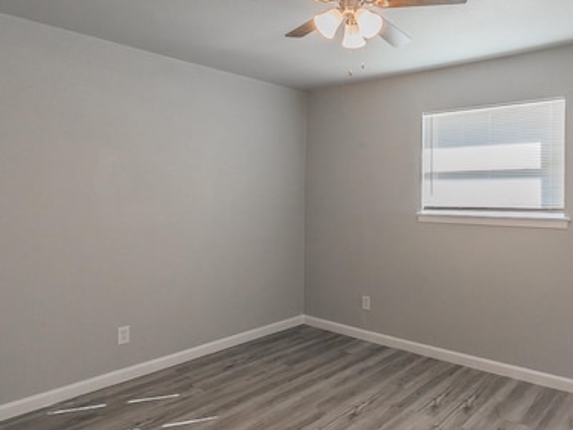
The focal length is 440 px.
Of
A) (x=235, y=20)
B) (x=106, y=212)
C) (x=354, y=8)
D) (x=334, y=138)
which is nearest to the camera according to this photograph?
(x=354, y=8)

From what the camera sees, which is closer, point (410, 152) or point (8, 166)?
point (8, 166)

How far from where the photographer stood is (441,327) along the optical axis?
3.65 m

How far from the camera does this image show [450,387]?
3.12 m

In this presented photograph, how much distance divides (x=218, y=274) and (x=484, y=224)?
2344mm

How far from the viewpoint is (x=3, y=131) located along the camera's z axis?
299cm

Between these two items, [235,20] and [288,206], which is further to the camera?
[288,206]

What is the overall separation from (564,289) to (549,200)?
66cm

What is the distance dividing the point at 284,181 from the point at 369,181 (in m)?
0.91

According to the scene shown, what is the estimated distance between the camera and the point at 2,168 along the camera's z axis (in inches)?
118

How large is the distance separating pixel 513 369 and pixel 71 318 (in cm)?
323

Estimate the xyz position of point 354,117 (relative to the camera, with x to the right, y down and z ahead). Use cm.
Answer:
(69, -98, 427)

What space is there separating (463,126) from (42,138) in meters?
3.13

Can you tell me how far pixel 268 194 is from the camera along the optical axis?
14.6ft

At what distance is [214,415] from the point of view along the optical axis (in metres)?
2.95

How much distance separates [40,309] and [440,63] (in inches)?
135

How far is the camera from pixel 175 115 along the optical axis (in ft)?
12.3

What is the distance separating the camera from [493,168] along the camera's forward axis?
11.0ft

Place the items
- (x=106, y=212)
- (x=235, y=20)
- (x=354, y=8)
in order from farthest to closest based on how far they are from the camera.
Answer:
1. (x=106, y=212)
2. (x=235, y=20)
3. (x=354, y=8)

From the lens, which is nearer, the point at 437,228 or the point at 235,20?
the point at 235,20

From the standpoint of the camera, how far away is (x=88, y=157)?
3.32 m

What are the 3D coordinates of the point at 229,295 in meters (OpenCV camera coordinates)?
(-0.49, 0.73, 4.18)

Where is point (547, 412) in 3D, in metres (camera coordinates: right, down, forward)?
(1.70, 1.28, 2.68)
